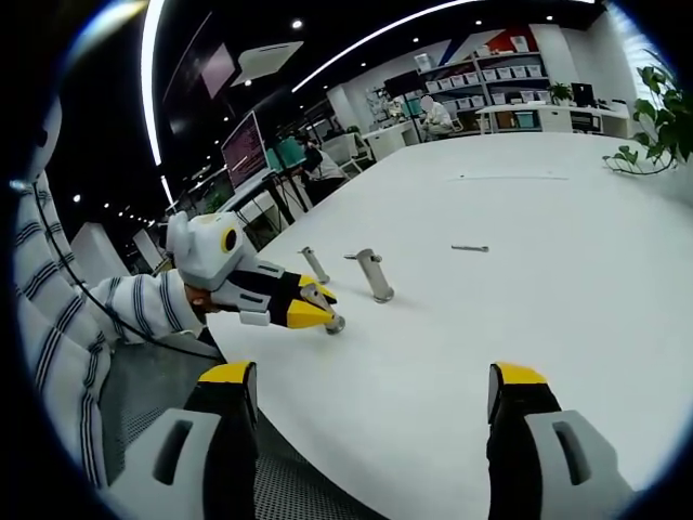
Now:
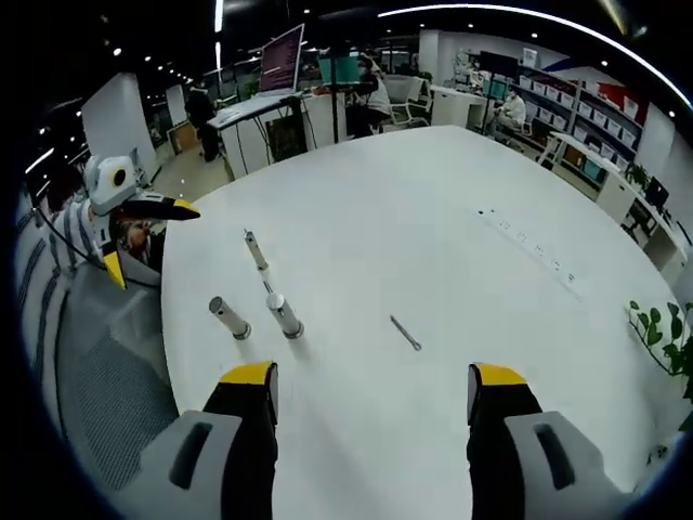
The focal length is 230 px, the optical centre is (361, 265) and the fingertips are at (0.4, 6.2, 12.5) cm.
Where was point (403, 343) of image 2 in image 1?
[473, 253]
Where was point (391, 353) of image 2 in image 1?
[470, 263]
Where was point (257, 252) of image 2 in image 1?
[316, 266]
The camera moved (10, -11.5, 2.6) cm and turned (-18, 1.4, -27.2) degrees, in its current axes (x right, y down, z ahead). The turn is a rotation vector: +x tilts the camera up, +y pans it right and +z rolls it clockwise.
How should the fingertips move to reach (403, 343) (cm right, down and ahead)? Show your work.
Same point in image 1: (473, 253)
Lens distortion: small
Without the rotation = (473, 253) rotated by (18, -1.4, 27.2) degrees = (480, 235)
Disparity in y = 235 - 343 = -108 px
Pixels from centre = 235 - 265 = -30 px
Depth = (focal length * move down - pixels from centre * move ahead) / disparity = (230 * (-11.5) - (-30) * 2.6) / (-108) = (-2645 - (-78)) / (-108) = -2567 / (-108) = 23.8 cm
Right of the camera: about 4.6 cm
Down from the camera: about 8.5 cm
Offset = (right, down, depth) - fingertips = (4.6, 8.5, 23.8) - (0.4, 6.2, 12.5) = (4.2, 2.3, 11.3) cm
Between the fingers? no
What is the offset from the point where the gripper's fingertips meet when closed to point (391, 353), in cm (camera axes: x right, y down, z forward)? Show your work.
Same point in image 1: (470, 263)
Lens distortion: small
Without the rotation = (470, 263) rotated by (18, -1.4, 27.2) degrees = (471, 242)
Disparity in y = 242 - 353 = -111 px
Pixels from centre = 242 - 265 = -23 px
Depth = (focal length * move down - pixels from centre * move ahead) / disparity = (230 * (-11.5) - (-23) * 2.6) / (-111) = (-2645 - (-59.8)) / (-111) = -2585.2 / (-111) = 23.3 cm
Right of the camera: about 3.2 cm
Down from the camera: about 9.5 cm
Offset = (right, down, depth) - fingertips = (3.2, 9.5, 23.3) - (0.4, 6.2, 12.5) = (2.8, 3.3, 10.8) cm
Between the fingers? no
